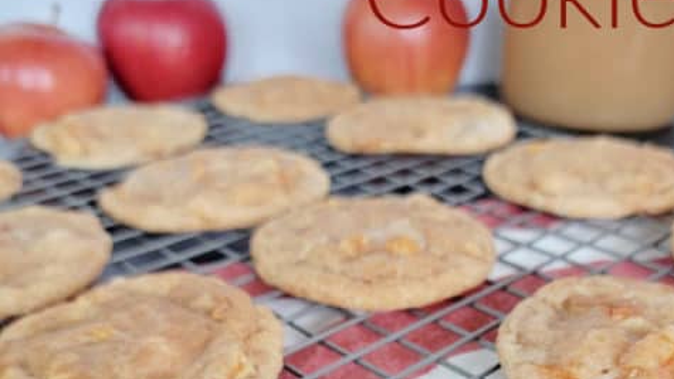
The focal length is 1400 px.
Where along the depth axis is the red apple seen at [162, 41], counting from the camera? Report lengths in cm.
80.9cm
